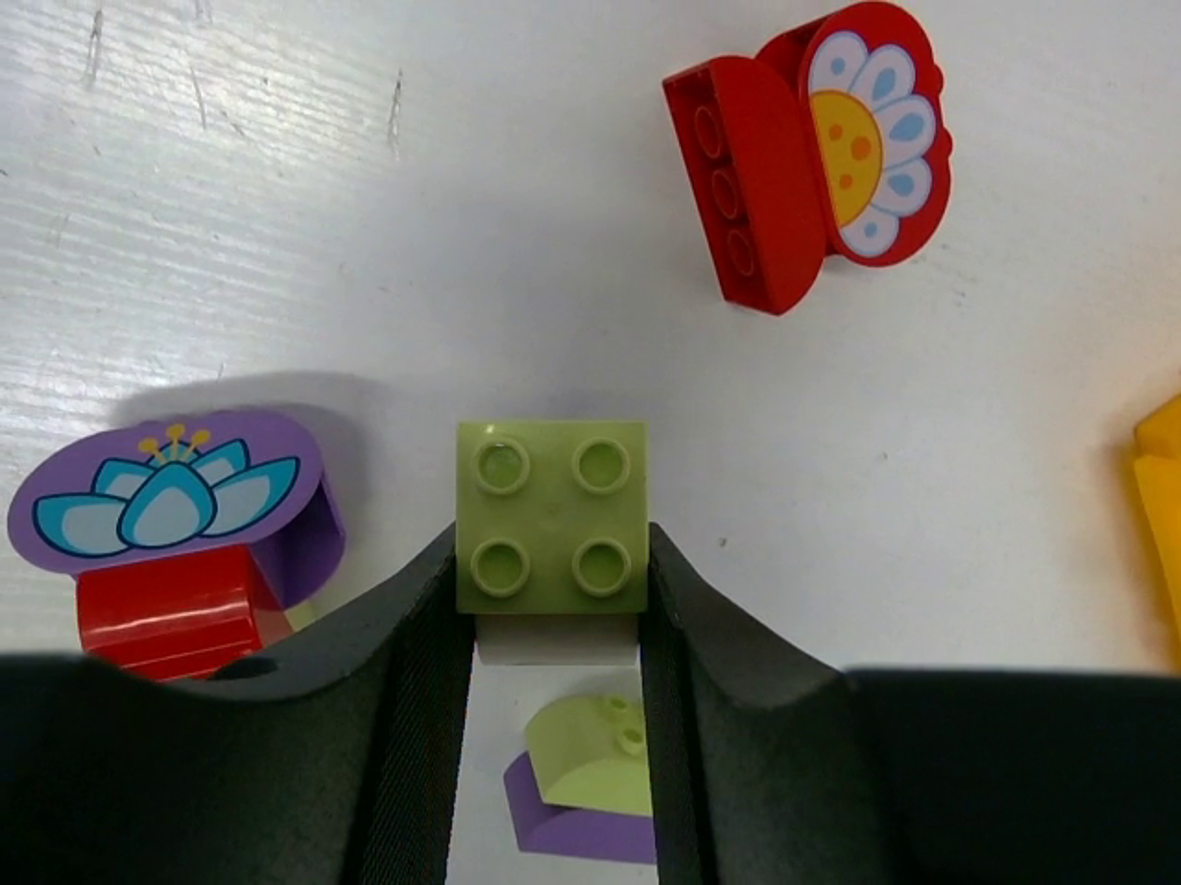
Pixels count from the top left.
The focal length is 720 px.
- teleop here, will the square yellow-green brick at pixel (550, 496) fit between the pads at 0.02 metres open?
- nope
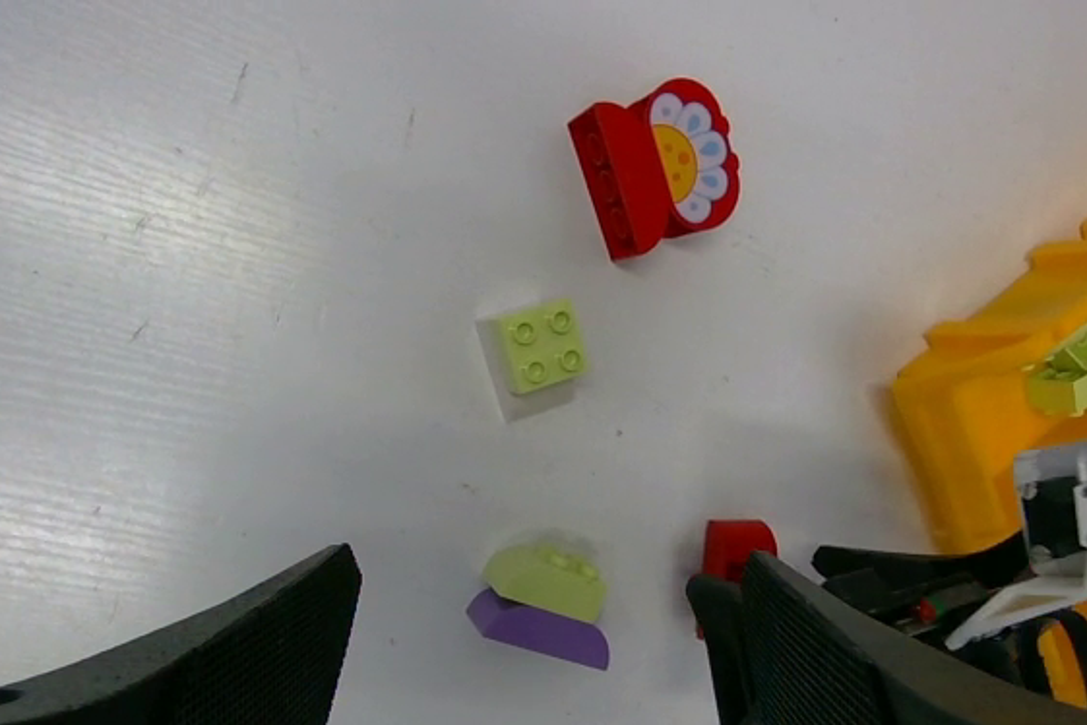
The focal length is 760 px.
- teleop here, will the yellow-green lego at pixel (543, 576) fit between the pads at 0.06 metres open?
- yep
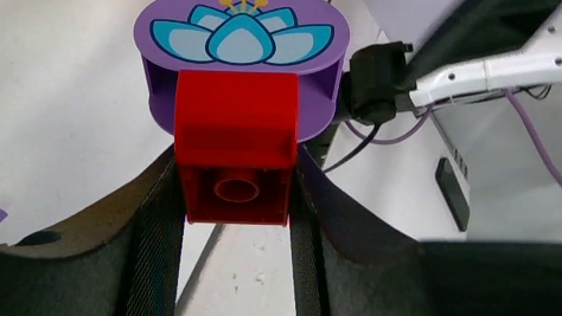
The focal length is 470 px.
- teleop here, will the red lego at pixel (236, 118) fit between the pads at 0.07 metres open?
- yep
